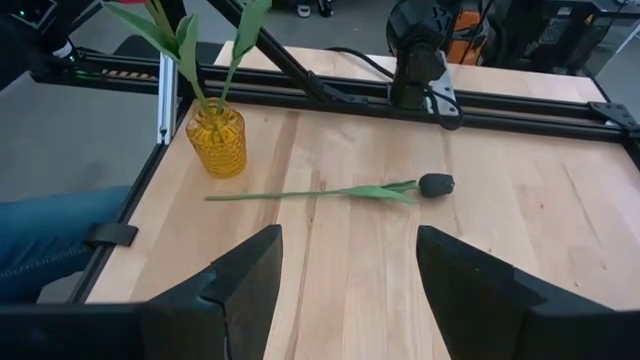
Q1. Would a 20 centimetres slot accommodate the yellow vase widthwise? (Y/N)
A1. Y.

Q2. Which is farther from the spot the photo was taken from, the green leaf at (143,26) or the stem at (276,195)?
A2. The stem.

